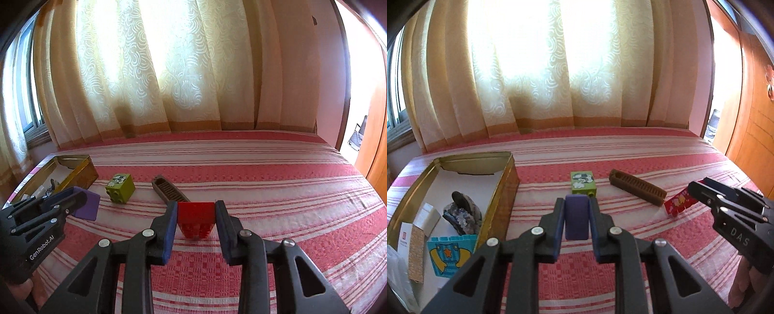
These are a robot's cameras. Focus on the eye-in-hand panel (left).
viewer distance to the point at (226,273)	4.7 in
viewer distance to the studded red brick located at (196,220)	4.2 in
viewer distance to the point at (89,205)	5.9 in
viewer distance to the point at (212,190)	9.0 in
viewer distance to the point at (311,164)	10.2 in
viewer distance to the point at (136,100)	14.7 in
